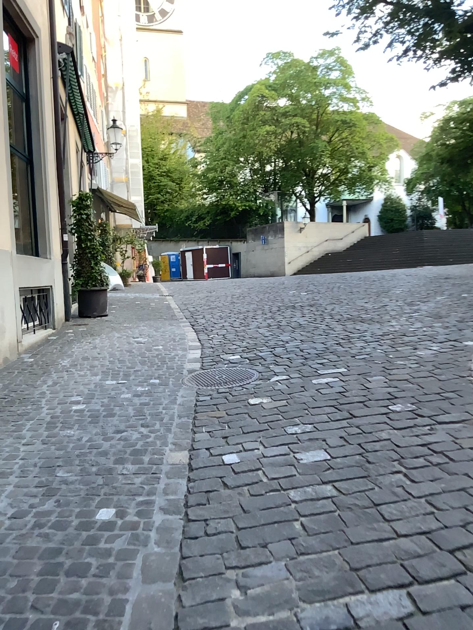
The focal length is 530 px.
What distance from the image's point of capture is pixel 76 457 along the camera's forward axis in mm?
3076

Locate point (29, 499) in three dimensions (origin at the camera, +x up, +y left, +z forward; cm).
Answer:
(-95, 102, 259)

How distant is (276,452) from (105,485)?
98 cm

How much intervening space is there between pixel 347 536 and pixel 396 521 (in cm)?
25

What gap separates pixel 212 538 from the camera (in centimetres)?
222

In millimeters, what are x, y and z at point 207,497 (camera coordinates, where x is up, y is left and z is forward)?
(-931, 140, 2582)

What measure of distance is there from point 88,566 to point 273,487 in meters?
0.98

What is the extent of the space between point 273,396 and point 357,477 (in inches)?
59.9

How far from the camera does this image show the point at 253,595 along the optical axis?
186cm

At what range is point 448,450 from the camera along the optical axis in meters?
2.98

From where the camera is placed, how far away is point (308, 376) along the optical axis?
4.69 m

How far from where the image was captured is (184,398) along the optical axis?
421cm

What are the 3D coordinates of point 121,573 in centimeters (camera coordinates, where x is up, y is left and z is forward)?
(-101, 44, 200)

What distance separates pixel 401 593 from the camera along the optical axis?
1.83m

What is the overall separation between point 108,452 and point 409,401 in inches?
85.0

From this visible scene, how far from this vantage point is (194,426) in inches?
142

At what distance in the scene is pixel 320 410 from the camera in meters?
3.76
